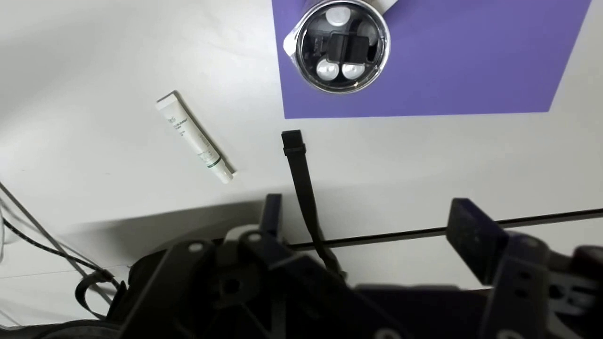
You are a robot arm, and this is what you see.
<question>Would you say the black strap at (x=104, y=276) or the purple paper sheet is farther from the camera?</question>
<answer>black strap</answer>
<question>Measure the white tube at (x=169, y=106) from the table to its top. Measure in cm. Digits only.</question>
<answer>2</answer>
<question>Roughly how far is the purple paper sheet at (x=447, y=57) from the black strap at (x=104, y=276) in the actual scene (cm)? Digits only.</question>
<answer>70</answer>
